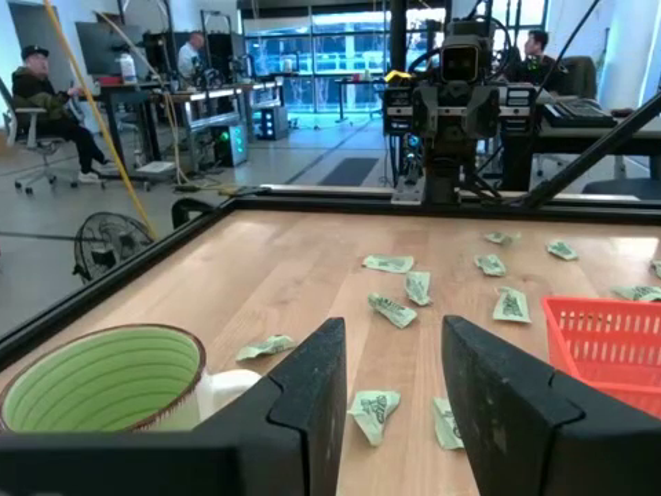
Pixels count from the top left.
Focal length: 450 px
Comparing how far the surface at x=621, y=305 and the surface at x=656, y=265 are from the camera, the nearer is the surface at x=621, y=305.
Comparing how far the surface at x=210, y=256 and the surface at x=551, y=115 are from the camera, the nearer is the surface at x=210, y=256.
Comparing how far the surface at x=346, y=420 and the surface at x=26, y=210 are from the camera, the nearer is the surface at x=346, y=420.
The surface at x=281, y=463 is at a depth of forty-seven millimetres.
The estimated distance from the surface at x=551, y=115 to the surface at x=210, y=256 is one thousand seventy-two millimetres.
